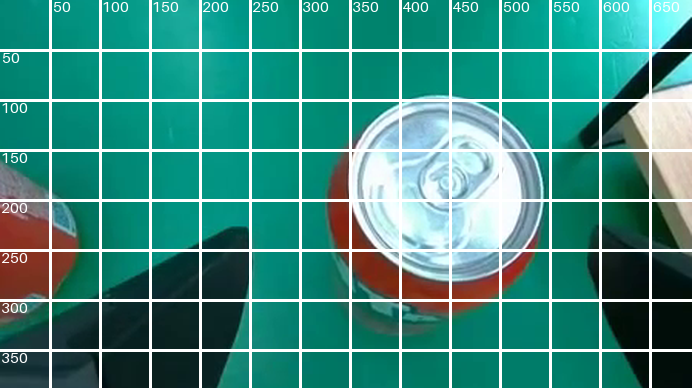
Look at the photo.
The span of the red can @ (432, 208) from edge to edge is 0.063 m.
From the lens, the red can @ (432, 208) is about 0.134 m away.
